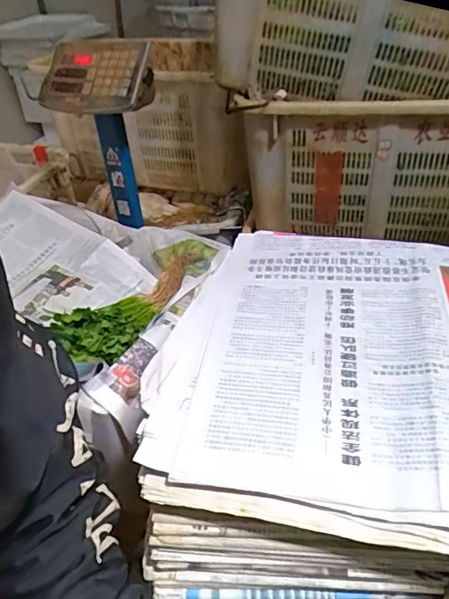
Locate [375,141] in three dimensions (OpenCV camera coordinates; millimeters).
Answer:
(320, -335, 982)

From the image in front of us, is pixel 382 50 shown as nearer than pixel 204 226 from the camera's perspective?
Yes

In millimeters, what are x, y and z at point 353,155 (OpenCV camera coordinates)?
(283, -316, 1015)

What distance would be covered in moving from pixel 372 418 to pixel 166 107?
116.9cm

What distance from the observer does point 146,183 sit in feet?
4.823

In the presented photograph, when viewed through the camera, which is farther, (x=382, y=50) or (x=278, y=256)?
(x=382, y=50)

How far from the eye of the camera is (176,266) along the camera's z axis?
90.3 centimetres

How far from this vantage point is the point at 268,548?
0.981 ft

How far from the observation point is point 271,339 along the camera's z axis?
0.381 metres

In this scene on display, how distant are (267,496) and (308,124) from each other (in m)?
0.860

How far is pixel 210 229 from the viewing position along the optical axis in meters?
1.297

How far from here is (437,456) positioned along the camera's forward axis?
11.21 inches

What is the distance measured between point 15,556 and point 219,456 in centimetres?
15.1

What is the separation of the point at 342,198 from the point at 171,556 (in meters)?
0.940

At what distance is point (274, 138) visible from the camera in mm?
1039

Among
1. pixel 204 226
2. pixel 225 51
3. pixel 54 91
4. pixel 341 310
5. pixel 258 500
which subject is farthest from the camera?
pixel 204 226

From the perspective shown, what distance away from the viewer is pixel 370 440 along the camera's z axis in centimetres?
30.4

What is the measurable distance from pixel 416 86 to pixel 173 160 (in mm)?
690

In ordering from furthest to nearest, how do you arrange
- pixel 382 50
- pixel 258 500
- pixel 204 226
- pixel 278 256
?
1. pixel 204 226
2. pixel 382 50
3. pixel 278 256
4. pixel 258 500

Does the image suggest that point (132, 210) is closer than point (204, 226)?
Yes

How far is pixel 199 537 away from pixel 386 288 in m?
0.261

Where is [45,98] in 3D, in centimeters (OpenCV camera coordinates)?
(-37.3, -41.9, 96.3)

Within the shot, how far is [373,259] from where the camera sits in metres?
0.450
